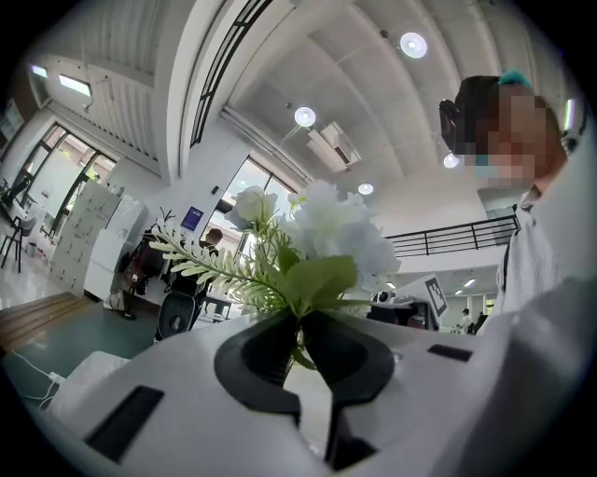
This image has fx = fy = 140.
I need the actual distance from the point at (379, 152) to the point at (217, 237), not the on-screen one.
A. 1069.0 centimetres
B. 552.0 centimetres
B
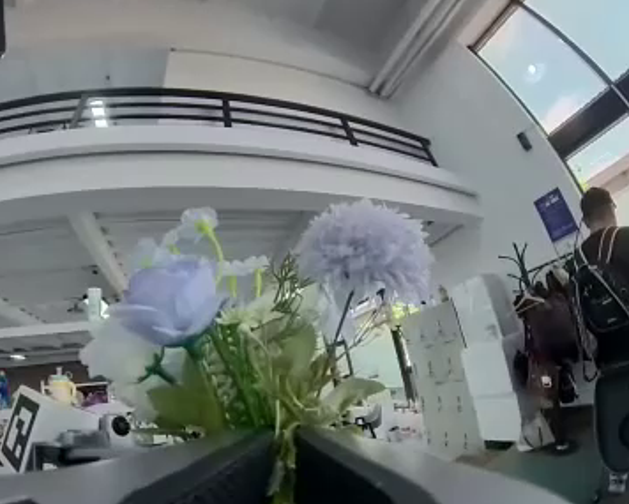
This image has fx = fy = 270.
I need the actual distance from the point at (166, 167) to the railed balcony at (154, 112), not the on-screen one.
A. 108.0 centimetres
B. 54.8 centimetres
A
